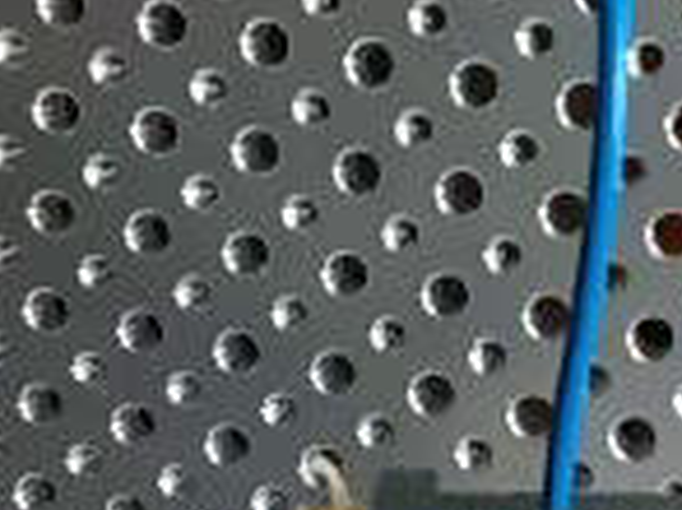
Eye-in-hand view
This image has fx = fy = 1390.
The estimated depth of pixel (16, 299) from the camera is 29.6 centimetres.
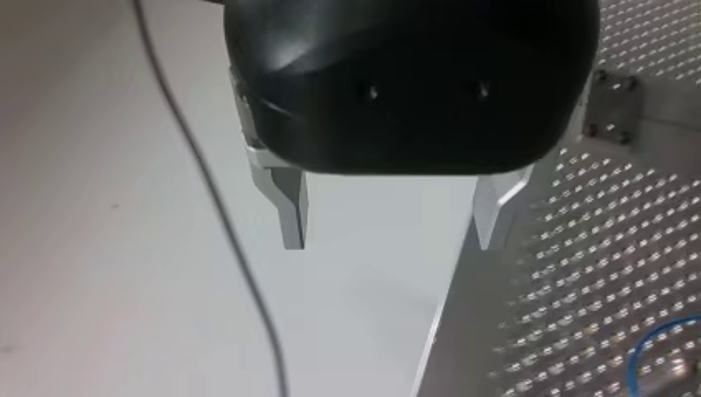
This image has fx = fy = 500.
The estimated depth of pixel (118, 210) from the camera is 49.6 centimetres.
